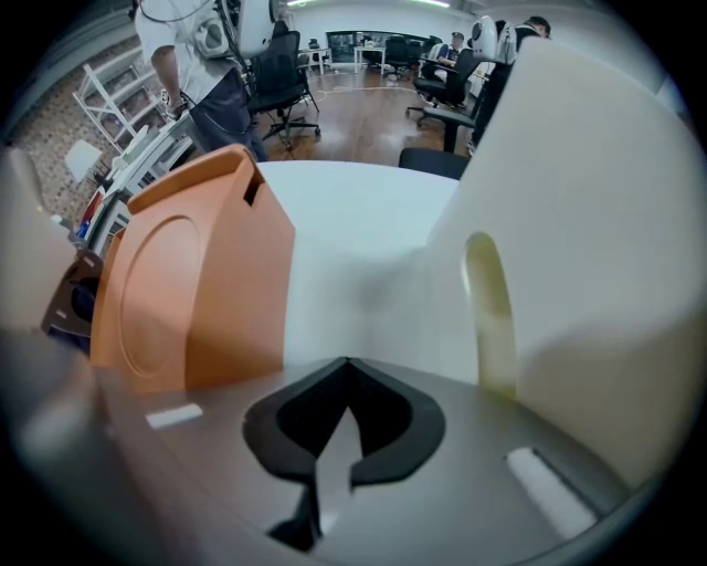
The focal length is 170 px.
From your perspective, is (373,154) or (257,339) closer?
(257,339)

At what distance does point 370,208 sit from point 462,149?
211.3cm

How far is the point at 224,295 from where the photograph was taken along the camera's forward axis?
0.06 metres

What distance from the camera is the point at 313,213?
152mm

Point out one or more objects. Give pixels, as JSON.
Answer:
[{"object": "box", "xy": [187, 289]}]

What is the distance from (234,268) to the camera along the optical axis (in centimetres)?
7.0

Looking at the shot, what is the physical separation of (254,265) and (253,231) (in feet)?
0.06

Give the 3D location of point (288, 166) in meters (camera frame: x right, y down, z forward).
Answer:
(-0.080, -0.141, 0.177)

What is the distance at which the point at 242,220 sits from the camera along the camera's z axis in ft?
0.24

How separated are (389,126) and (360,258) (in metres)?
2.21

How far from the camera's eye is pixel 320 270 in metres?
0.13

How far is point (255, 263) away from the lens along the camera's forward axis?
8.8 centimetres

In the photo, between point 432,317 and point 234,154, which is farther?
point 432,317

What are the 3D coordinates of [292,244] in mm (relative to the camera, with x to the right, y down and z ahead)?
(-53, -31, 139)

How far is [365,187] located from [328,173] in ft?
0.16

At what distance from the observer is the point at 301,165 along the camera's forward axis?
17.6cm

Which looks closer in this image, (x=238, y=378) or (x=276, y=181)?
(x=238, y=378)

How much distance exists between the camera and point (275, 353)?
0.340ft
